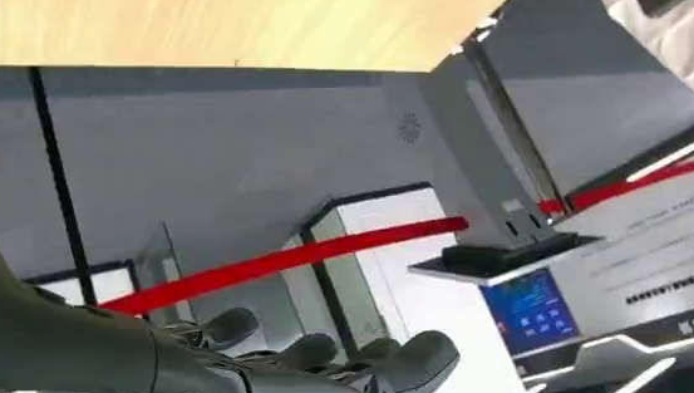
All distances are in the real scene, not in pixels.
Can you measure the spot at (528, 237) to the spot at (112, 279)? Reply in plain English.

It comes to 7.3 feet.

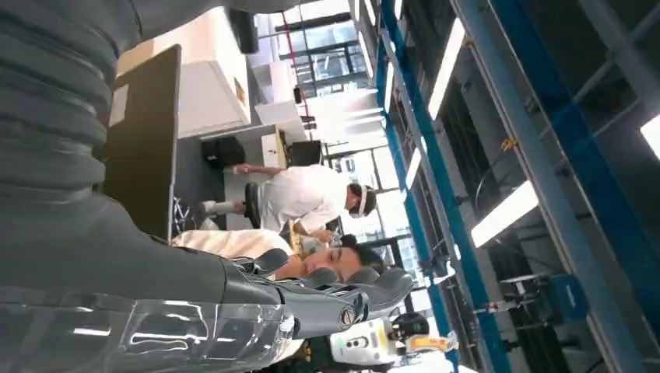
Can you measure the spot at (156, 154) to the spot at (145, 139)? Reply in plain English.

It comes to 0.1 feet.

